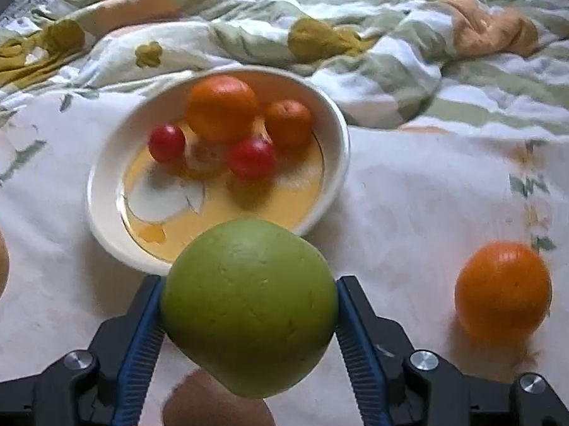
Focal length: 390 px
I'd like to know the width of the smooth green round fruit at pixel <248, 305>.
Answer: Side to side, the width of the smooth green round fruit at pixel <248, 305> is about 1.9 in.
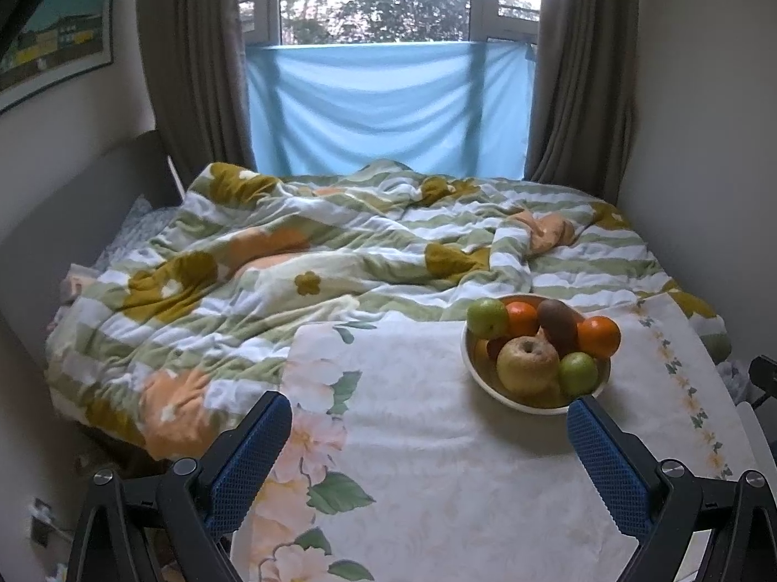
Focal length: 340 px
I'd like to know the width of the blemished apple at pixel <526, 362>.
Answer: Side to side, the width of the blemished apple at pixel <526, 362> is about 2.8 in.
